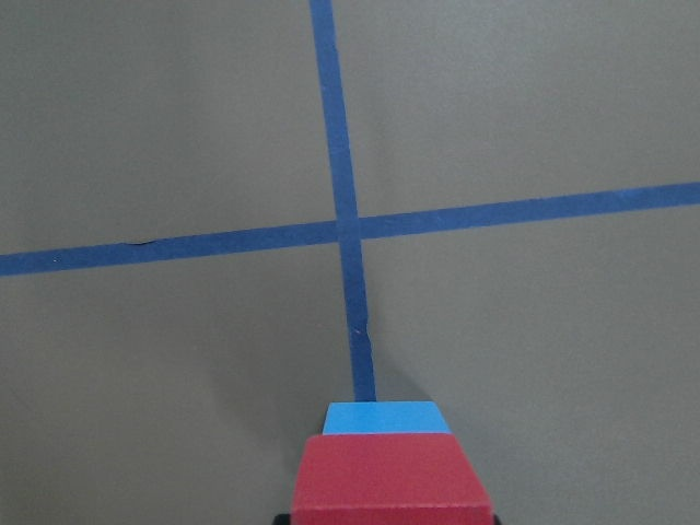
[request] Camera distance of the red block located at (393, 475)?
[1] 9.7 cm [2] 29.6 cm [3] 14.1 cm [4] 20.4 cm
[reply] 3
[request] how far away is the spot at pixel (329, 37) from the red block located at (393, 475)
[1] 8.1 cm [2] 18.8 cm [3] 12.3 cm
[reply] 2
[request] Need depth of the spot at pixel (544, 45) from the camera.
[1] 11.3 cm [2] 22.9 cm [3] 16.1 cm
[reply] 2
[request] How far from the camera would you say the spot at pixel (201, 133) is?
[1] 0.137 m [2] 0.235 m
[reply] 2
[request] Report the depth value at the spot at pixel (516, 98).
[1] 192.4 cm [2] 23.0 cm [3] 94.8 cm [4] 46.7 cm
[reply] 2
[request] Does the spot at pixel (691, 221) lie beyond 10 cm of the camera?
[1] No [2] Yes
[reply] 2
